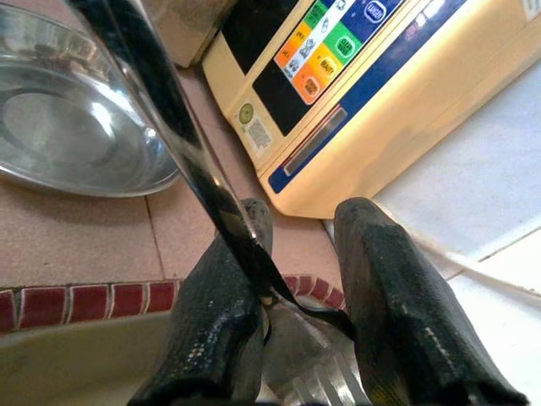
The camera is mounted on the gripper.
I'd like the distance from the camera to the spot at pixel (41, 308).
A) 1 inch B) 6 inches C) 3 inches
B
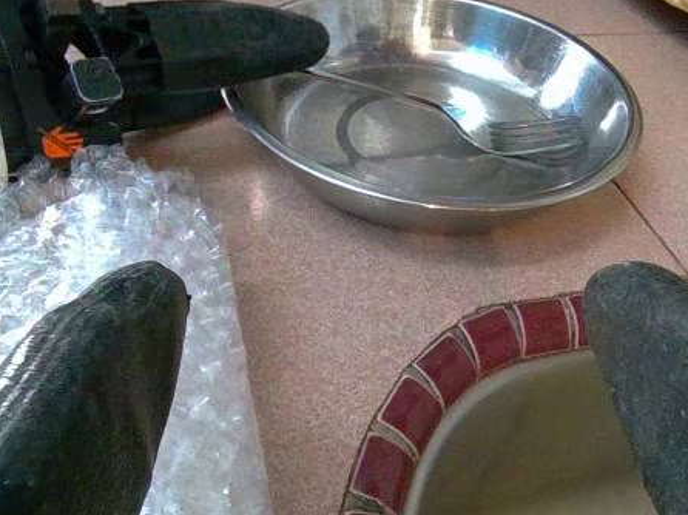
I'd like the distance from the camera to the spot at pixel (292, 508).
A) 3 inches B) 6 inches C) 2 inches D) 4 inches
B
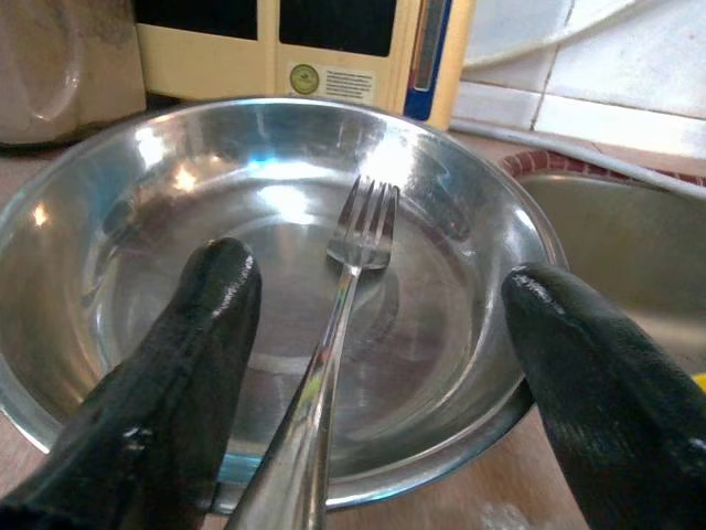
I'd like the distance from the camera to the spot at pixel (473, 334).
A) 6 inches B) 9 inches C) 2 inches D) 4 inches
A
